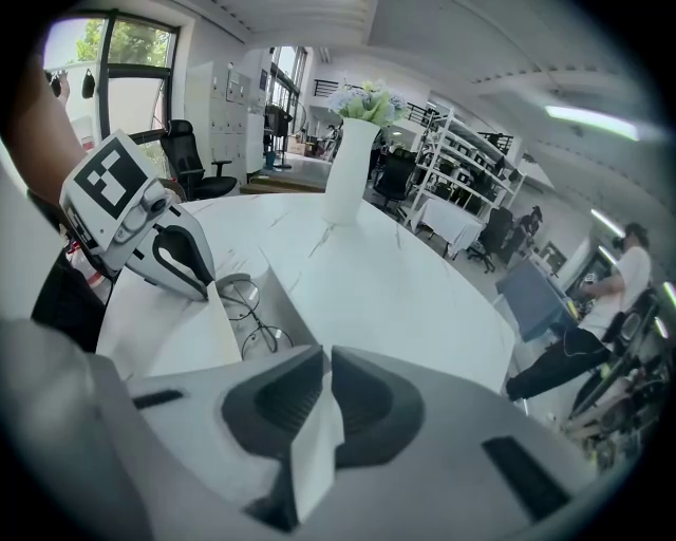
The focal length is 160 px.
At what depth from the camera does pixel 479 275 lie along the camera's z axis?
6.614ft

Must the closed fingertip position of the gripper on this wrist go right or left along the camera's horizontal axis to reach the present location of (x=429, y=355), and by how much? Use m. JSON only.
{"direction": "right", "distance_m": 0.141}

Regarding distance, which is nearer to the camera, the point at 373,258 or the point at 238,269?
the point at 238,269

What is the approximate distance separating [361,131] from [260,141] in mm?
3123

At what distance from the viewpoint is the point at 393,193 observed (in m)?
2.341

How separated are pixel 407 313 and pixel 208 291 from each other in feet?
0.938

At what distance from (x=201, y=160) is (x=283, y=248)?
2260 mm

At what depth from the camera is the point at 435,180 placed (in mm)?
2216

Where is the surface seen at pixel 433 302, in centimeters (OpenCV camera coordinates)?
(18.6, 6.2, 25.5)

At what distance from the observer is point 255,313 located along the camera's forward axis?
0.174m

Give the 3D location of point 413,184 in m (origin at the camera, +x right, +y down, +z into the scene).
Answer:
(1.396, -1.425, 2.319)

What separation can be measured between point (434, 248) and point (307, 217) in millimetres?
2495

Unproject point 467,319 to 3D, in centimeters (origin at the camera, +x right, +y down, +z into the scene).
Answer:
(25.9, 9.7, 23.8)

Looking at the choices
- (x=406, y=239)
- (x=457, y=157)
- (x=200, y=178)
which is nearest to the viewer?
(x=406, y=239)

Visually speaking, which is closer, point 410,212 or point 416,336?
point 416,336

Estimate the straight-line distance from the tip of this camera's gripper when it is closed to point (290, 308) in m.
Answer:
0.095

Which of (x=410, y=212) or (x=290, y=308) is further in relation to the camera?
(x=410, y=212)

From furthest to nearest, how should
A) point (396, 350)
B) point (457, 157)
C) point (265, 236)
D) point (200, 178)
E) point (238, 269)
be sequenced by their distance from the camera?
point (457, 157)
point (200, 178)
point (265, 236)
point (238, 269)
point (396, 350)

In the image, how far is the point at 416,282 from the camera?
28.8 centimetres

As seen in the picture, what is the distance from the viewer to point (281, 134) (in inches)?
123.56

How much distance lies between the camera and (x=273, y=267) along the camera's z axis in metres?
0.247

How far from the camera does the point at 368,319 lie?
0.209 meters

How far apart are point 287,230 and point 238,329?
23.3 cm

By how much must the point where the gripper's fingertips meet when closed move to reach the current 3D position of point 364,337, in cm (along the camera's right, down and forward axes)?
(5.0, 3.4, 8.2)

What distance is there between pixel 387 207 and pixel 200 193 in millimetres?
2792

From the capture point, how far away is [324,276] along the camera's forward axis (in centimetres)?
25.5

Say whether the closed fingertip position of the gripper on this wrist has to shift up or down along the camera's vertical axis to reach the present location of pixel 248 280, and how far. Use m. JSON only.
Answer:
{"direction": "up", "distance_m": 0.036}
